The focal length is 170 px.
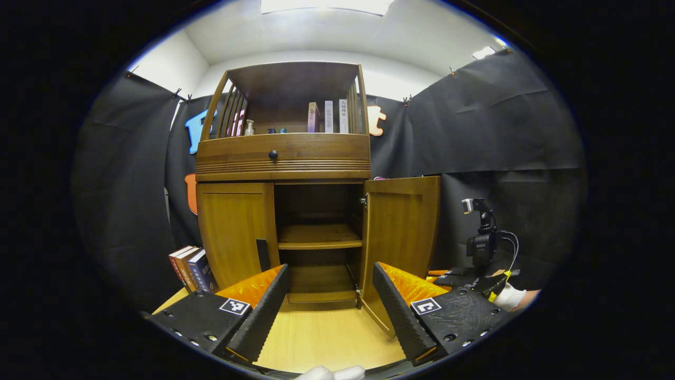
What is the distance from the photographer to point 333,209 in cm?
90.9

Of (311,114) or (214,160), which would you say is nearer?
(214,160)

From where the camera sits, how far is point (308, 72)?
0.556 meters

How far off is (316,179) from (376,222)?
0.712 ft

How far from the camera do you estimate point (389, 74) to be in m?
1.168

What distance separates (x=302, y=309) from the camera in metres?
0.547

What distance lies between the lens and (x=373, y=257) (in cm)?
45.5

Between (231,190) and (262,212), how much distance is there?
0.413ft

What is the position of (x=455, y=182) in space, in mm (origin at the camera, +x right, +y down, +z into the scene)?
(700, -64, 797)

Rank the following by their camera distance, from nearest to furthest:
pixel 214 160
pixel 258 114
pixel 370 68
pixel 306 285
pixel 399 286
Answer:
1. pixel 399 286
2. pixel 214 160
3. pixel 306 285
4. pixel 258 114
5. pixel 370 68

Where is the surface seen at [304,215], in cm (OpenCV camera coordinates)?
(-16.5, 14.4, 88.8)

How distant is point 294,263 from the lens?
0.876 metres

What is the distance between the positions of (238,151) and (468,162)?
3.391 feet

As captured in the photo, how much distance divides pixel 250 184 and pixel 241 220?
12.9 centimetres

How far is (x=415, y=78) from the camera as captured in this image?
1213 millimetres

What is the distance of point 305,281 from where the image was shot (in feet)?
2.251

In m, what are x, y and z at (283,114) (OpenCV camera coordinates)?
(-0.295, -0.500, 0.837)

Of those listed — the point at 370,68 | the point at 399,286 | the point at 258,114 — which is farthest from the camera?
the point at 370,68

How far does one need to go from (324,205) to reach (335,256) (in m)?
0.350

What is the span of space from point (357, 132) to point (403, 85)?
1.172 metres

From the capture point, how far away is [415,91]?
120.4cm

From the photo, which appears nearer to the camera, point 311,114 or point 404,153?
point 311,114

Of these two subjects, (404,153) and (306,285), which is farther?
(404,153)
